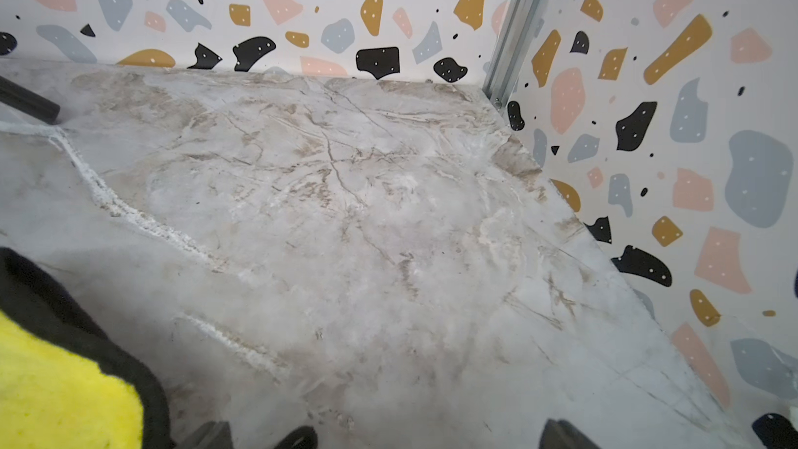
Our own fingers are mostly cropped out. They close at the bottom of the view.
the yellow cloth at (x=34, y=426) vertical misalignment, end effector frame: 2 cm down.
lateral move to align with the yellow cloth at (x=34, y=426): 13 cm left.
